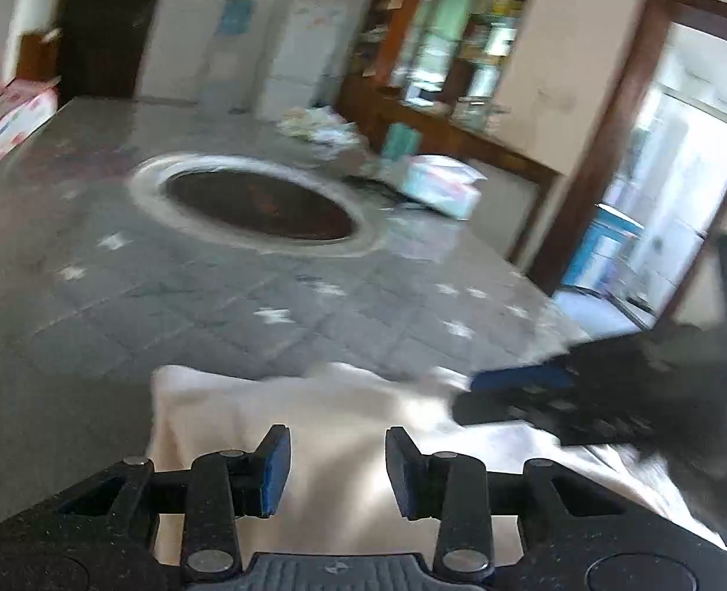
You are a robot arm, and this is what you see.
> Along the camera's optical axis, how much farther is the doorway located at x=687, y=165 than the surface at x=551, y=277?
About 0.73m.
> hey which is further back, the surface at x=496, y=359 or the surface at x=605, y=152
The surface at x=605, y=152.
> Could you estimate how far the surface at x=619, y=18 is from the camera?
About 1.69m.
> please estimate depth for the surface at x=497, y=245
About 2.53m.
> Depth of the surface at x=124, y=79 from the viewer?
About 3.40m.
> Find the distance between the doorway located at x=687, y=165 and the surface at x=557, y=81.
About 2.16m.
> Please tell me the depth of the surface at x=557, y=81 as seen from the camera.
About 2.11m.
